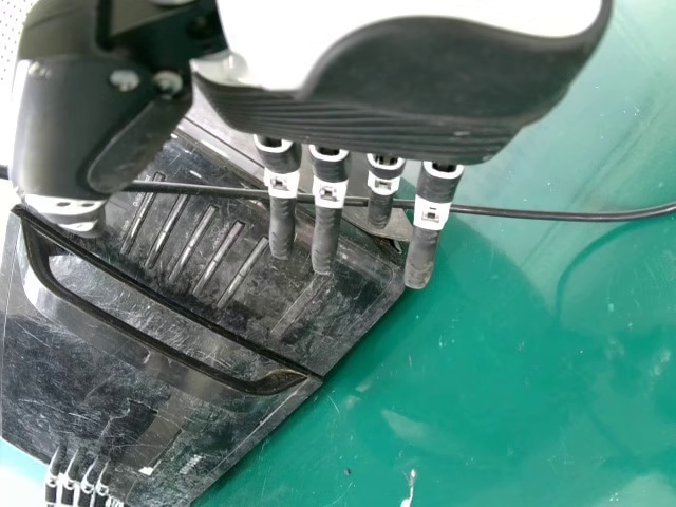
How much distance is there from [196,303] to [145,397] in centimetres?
9.8

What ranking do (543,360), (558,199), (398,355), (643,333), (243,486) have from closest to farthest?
1. (643,333)
2. (543,360)
3. (558,199)
4. (398,355)
5. (243,486)

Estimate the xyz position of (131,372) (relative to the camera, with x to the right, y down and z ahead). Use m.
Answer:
(-0.169, 0.089, 0.246)

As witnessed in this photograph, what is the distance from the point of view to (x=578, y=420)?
0.423 feet

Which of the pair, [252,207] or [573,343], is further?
[252,207]

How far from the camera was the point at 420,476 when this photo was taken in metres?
0.18

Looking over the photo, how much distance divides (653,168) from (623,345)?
84 millimetres

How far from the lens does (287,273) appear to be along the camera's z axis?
0.24m

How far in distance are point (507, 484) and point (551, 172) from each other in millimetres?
164

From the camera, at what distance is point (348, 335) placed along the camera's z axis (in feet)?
0.87

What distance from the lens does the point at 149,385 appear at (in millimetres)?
254

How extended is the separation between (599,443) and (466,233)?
15.4 centimetres

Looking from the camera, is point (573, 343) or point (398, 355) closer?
point (573, 343)

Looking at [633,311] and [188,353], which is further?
[188,353]

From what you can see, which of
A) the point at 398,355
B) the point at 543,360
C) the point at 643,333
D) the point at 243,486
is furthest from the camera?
the point at 243,486

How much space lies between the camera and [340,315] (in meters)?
0.26

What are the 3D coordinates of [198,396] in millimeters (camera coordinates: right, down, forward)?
(-126, 111, 266)

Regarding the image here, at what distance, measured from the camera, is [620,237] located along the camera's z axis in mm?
153

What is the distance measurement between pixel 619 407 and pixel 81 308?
0.29m

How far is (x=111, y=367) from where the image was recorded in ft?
0.79

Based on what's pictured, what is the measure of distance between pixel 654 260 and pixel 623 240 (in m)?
0.02

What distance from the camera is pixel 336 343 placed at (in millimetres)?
268

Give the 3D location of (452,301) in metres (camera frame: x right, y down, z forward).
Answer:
(0.050, 0.032, 0.228)
